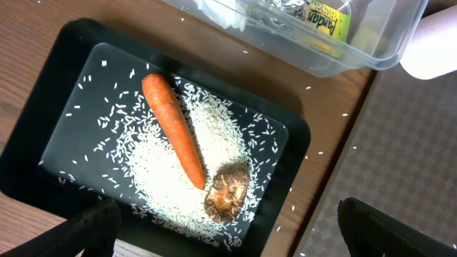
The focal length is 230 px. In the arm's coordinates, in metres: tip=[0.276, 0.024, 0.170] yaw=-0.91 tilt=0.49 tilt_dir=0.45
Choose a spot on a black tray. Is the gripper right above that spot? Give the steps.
Black tray: at (61, 135)
Spot straight below the gripper: (211, 160)
Gap right in the image ≈ -0.167 m
Gap up in the image ≈ 0.027 m
Image right, in the arm's axes = (cos(yaw), sin(yaw)) = (cos(-0.91), sin(-0.91)) = (0.614, -0.790)
Image up, in the arm's axes = (-sin(yaw), cos(yaw)) = (0.790, 0.614)
Move = gap right × image right + gap up × image up = -0.167 × (0.614, -0.790) + 0.027 × (0.790, 0.614) = (-0.081, 0.149) m
New position = tip + move = (0.276, 0.024) + (-0.081, 0.149) = (0.195, 0.173) m
Distance to move = √((-0.081)² + 0.149²) = 0.170 m
Lined up (within 0.02 m)? 0.170 ≥ 0.02, so no
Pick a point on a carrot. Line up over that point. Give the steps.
Carrot: at (158, 92)
Spot straight below the gripper: (211, 160)
Gap right in the image ≈ -0.057 m
Gap up in the image ≈ 0.073 m
Image right, in the arm's axes = (cos(yaw), sin(yaw)) = (cos(-0.91), sin(-0.91)) = (0.614, -0.790)
Image up, in the arm's axes = (-sin(yaw), cos(yaw)) = (0.790, 0.614)
Move = gap right × image right + gap up × image up = -0.057 × (0.614, -0.790) + 0.073 × (0.790, 0.614) = (0.023, 0.090) m
New position = tip + move = (0.276, 0.024) + (0.023, 0.090) = (0.299, 0.114) m
Distance to move = √(0.023² + 0.090²) = 0.093 m
Already lined up (within 0.02 m)? 0.093 ≥ 0.02, so no
